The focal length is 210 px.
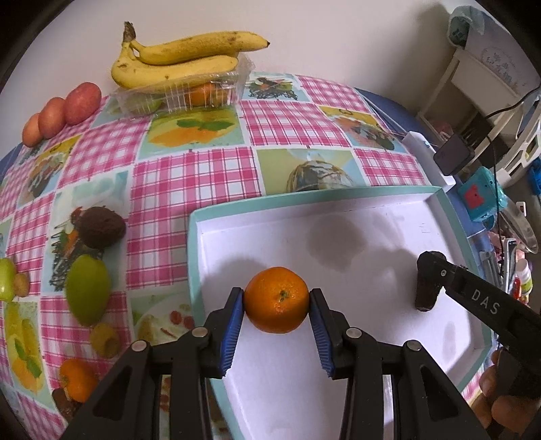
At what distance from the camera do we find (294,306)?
0.329 feet

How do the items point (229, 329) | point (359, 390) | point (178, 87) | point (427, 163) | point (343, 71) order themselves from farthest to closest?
point (343, 71), point (427, 163), point (178, 87), point (229, 329), point (359, 390)

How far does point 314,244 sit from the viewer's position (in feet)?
0.54

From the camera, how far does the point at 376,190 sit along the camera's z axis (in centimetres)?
17.2

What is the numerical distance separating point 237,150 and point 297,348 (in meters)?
0.18

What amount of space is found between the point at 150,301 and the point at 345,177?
0.21 metres

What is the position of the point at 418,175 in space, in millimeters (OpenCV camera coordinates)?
(205, -89, 234)

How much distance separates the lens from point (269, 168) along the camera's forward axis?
184 millimetres

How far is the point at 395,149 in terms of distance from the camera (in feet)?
0.80

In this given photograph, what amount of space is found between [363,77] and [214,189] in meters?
0.44

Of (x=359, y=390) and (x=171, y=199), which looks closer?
(x=359, y=390)

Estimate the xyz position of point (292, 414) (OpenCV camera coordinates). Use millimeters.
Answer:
(13, 123, 106)

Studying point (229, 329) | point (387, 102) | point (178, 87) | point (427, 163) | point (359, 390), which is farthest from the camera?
point (387, 102)

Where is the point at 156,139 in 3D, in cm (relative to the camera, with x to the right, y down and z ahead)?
(-12.7, -10.7, 18.1)

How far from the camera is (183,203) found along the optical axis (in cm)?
15.9

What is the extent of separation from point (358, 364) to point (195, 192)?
165 millimetres

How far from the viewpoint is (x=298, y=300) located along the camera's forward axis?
102mm

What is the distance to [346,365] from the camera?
6.0 cm

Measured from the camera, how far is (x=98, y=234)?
0.378 ft

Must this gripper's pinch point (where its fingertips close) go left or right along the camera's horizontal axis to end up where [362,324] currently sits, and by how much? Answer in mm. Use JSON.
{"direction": "right", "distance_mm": 70}

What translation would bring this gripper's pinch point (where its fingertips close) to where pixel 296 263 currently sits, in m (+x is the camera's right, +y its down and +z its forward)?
(0.017, -0.016, 0.024)

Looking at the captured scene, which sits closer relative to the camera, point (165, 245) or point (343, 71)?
point (165, 245)

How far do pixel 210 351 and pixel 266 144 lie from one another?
0.624ft

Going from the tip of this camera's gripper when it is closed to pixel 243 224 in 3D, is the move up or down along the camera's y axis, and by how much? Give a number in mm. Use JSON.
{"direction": "up", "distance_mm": 45}

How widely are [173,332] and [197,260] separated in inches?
2.19

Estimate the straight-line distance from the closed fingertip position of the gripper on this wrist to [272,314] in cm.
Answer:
3.2

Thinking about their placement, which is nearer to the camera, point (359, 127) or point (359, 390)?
point (359, 390)
